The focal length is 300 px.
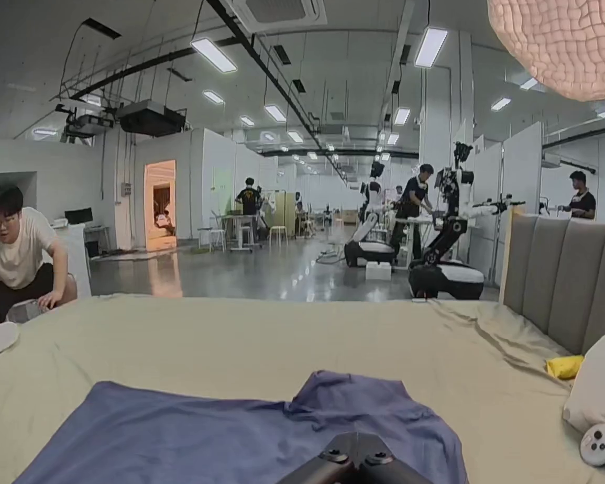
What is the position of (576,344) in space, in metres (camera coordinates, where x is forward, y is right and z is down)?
(0.473, 0.659, 0.217)

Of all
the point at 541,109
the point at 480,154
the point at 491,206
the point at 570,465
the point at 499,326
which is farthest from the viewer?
the point at 541,109

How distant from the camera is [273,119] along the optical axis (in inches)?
285.26

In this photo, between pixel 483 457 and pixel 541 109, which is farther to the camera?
pixel 541 109

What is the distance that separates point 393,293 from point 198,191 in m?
5.525

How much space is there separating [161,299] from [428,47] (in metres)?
4.523

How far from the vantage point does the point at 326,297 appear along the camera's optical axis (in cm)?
279.0

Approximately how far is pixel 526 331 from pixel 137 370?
1.011 metres

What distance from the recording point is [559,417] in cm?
30.5

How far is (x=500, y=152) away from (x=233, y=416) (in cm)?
360.7

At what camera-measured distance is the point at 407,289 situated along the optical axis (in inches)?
111.53

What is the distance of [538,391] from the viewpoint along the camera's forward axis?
387mm

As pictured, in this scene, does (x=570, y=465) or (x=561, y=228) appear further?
(x=561, y=228)

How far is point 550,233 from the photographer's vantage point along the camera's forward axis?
651 millimetres

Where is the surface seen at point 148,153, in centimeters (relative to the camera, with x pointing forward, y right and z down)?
(685.7, -389.5, -234.9)

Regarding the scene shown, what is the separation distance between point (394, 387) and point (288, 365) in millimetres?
236

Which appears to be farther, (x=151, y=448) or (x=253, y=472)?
(x=151, y=448)

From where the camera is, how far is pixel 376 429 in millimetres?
356

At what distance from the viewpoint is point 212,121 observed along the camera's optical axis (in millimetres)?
7218

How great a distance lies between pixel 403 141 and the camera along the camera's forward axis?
6.702 m

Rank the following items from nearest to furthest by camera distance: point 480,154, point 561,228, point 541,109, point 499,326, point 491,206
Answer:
point 561,228
point 499,326
point 491,206
point 480,154
point 541,109

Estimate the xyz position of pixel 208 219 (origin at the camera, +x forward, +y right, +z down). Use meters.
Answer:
(6.852, -2.205, -0.584)

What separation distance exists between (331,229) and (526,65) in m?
5.669
